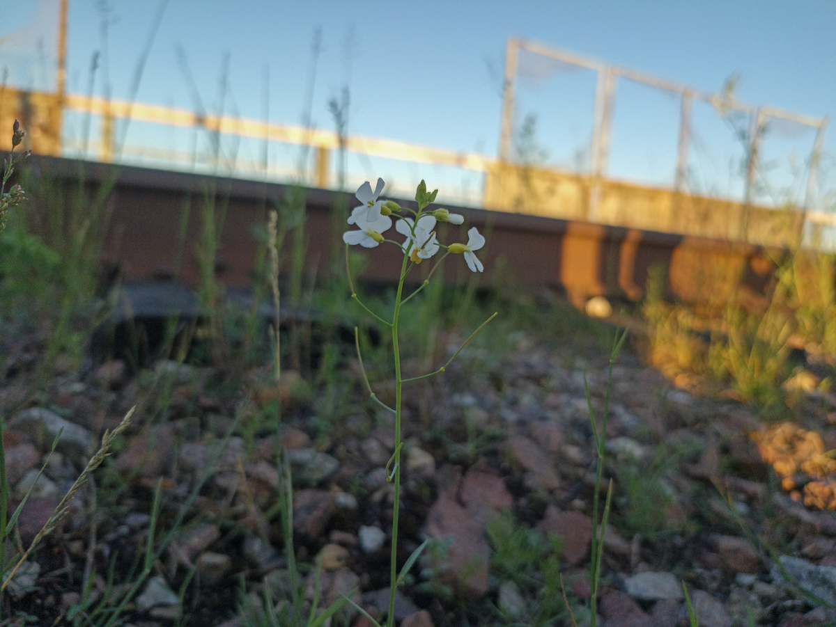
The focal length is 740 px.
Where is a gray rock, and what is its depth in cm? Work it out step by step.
Pixel: (50, 430)
Endpoints: (17, 416), (91, 448)
Size in the image = sqrt((91 - 17)^2 + (448 - 416)^2) = 81 px
Real size ≈ 5.5 cm
Depth = focal length * real size / size in the image = 740 * 5.5 / 81 = 50.2 cm
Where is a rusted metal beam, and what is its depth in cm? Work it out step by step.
Pixel: (325, 222)
Endpoints: (34, 202), (761, 272)
Size in the image = sqrt((761 - 34)^2 + (272 - 202)^2) = 730 px
Real size ≈ 104.2 cm
Depth = focal length * real size / size in the image = 740 * 104.2 / 730 = 105.6 cm
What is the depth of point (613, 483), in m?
0.56
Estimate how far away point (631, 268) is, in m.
1.24
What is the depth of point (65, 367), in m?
0.59
